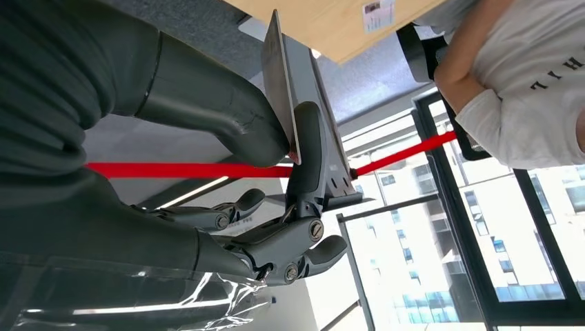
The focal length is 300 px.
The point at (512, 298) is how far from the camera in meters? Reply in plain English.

As far as I can tell, the point at (512, 298) is 2.96 m from the camera.

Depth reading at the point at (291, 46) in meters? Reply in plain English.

The range from the camera to the point at (291, 46) is 1.41 m.

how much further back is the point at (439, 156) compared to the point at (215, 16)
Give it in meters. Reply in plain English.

Behind the point at (215, 16), at a greater camera distance, sits the point at (439, 156), by 1.91 m.

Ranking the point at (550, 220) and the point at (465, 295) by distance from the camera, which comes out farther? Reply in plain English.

Measured from the camera, the farther of the point at (550, 220) and the point at (465, 295) is the point at (465, 295).

